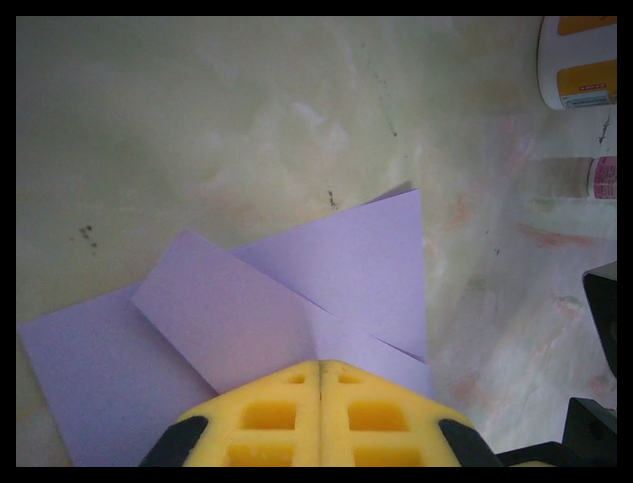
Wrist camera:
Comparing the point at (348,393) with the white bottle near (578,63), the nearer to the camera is the point at (348,393).
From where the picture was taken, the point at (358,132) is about 3.7 inches away.
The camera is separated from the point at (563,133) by 8.0 inches.
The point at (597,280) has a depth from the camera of 4.5 inches.
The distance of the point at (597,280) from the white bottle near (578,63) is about 3.9 inches.
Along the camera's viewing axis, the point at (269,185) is 3.1 inches out.
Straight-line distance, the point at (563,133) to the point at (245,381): 8.6 inches.
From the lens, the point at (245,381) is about 3.2 inches away.
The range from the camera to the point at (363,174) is 3.9 inches.
